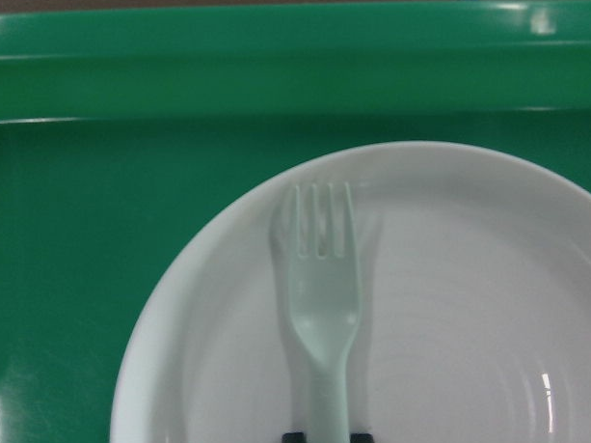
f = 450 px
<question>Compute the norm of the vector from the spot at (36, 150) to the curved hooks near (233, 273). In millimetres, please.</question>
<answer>I can't see the curved hooks here.</answer>
<question>What distance separates the green tray near (278, 71) from the spot at (590, 241) (millimetres)?</question>
<answer>110 mm</answer>
<question>Say the depth of the white plate near (470, 304). In millimetres, please.</question>
<answer>147 mm</answer>
